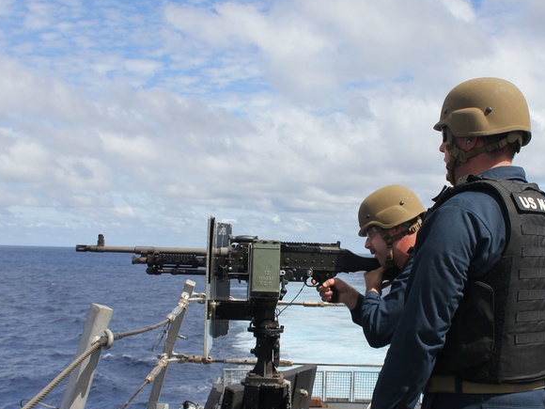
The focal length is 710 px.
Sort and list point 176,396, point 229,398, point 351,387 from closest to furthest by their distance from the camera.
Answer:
point 229,398, point 351,387, point 176,396

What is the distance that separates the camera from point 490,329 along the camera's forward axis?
203 cm

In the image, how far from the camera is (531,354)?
2072mm

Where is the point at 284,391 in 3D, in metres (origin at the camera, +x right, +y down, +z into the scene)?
(0.05, 0.83, 3.13)

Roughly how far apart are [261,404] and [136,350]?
92.6 ft

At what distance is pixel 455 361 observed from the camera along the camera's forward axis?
2.04 metres

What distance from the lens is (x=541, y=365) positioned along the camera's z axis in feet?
6.88

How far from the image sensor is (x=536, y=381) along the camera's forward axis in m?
2.08

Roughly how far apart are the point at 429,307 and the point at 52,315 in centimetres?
4638

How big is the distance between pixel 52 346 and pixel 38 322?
407 inches

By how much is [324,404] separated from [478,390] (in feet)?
41.0

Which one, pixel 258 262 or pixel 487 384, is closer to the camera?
pixel 487 384

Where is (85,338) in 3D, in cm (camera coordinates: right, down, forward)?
(-62, 45, 243)

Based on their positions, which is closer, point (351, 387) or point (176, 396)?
point (351, 387)

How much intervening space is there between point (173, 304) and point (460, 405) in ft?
175

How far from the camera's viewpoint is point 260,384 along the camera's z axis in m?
3.13

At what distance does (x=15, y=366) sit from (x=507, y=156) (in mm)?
27515

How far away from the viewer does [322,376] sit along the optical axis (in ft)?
54.7

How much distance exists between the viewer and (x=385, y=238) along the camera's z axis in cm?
334

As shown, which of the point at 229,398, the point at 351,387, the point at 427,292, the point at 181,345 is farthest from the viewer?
the point at 181,345

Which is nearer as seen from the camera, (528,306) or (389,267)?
(528,306)

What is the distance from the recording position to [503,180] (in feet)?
7.08

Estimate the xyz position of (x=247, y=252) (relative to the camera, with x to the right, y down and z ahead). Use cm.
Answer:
(-13, 25, 371)
